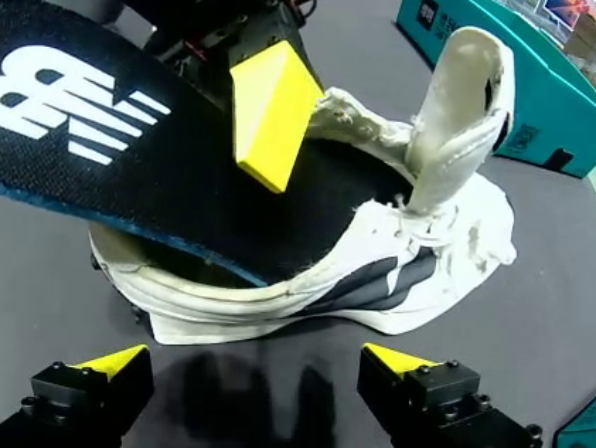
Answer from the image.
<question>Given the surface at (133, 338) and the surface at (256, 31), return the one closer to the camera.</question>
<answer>The surface at (256, 31).</answer>
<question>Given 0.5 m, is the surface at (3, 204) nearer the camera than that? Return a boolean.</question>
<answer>True</answer>
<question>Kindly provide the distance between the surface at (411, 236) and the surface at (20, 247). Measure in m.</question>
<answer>0.294 m.</answer>
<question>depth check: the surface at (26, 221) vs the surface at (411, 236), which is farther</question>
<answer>The surface at (26, 221).</answer>
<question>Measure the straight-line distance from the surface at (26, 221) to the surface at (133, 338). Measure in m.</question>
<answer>0.163 m.</answer>
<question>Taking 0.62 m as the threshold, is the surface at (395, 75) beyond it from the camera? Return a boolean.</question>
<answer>False</answer>
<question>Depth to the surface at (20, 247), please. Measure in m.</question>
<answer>0.178 m.</answer>
